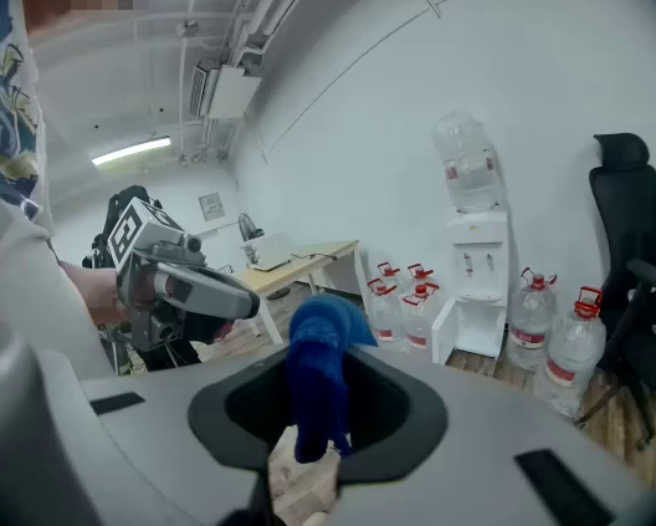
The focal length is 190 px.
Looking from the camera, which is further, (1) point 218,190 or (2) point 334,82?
(1) point 218,190

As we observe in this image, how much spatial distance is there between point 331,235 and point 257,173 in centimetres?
182.2

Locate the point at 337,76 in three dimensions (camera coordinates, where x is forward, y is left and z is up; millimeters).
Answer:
(1171, -84, 1584)

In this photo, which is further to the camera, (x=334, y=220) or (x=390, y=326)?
(x=334, y=220)

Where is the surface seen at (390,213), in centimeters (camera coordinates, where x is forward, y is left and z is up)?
(139.0, -49.1, 38.5)

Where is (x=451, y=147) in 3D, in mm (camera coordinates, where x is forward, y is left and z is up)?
(716, -603, 551)

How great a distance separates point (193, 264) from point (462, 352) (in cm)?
147.2

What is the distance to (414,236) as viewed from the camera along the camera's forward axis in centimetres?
131.9

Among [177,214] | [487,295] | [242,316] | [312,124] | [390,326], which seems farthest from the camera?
[177,214]

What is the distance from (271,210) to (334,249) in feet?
5.837

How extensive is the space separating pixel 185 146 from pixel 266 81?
1897 millimetres

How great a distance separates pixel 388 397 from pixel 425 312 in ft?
3.483

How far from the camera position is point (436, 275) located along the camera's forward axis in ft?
4.224

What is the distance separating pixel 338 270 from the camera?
217.9cm

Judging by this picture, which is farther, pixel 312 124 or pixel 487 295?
pixel 312 124

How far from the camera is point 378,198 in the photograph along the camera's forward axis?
1422mm

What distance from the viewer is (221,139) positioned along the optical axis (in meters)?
2.897

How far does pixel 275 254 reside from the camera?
4.695ft

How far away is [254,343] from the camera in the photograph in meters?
1.848

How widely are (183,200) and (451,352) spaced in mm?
4570

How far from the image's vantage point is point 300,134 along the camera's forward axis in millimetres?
1768

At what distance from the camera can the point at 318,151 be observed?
167.5 cm

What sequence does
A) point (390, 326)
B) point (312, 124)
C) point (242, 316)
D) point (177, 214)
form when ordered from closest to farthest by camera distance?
point (242, 316) < point (390, 326) < point (312, 124) < point (177, 214)
